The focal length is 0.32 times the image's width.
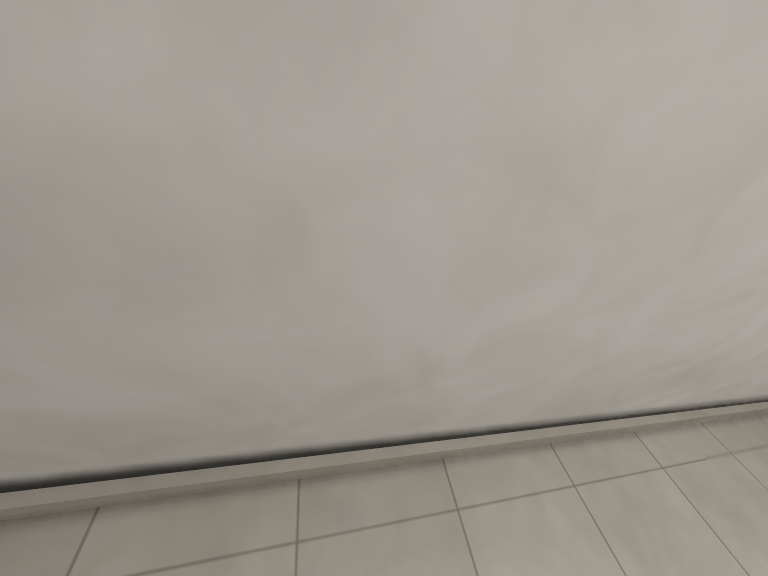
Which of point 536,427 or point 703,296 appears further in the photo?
point 536,427

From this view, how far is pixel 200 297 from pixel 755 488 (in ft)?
8.825

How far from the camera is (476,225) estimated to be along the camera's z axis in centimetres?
49.0

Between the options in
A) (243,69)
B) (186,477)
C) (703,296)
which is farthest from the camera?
(186,477)

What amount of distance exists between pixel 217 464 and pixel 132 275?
870mm

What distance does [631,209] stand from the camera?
53.1cm

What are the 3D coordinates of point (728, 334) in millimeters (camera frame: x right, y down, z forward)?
(1293, 175, 1035)

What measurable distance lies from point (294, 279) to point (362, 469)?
0.956 metres

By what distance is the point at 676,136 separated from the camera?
44.4cm

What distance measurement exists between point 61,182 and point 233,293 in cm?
24.3

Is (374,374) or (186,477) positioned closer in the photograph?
(374,374)

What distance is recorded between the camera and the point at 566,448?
1.378m

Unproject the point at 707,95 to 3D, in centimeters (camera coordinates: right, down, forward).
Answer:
(47.9, -28.5, 40.8)

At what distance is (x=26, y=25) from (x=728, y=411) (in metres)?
3.025

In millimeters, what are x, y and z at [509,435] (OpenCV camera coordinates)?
(569, 669, 1251)

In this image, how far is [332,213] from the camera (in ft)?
1.396

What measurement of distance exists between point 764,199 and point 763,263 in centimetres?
30.7

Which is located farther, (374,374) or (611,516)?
(611,516)

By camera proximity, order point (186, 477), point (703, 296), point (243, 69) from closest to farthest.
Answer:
point (243, 69), point (703, 296), point (186, 477)

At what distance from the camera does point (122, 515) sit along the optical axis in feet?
2.822

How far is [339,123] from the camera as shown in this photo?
347 mm

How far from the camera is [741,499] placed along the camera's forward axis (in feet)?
4.555

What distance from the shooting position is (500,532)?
41.43 inches
